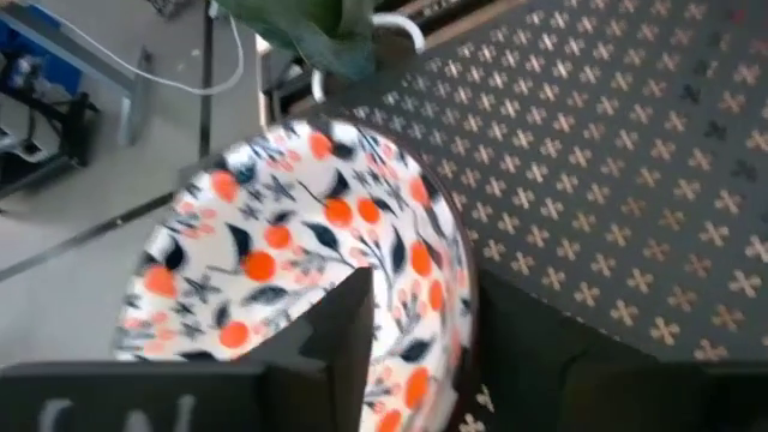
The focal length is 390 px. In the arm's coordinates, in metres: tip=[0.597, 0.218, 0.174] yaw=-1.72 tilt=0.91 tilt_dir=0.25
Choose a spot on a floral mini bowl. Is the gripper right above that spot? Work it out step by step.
Floral mini bowl: pixel (316, 203)
Going straight down, the gripper lands at: (422, 287)
Gap right in the image ≈ -0.028 m
Gap up in the image ≈ 0.027 m
Image right, in the arm's axes = (cos(yaw), sin(yaw)) = (cos(-1.72), sin(-1.72)) = (-0.149, -0.989)
Image up, in the arm's axes = (-sin(yaw), cos(yaw)) = (0.989, -0.149)
Move = gap right × image right + gap up × image up = -0.028 × (-0.149, -0.989) + 0.027 × (0.989, -0.149) = (0.031, 0.024) m
Target = tip + move = (0.597, 0.218) + (0.031, 0.024) = (0.628, 0.242) m
Distance to move = √(0.031² + 0.024²) = 0.039 m
Lined up (within 0.02 m)? 0.039 ≥ 0.02, so no
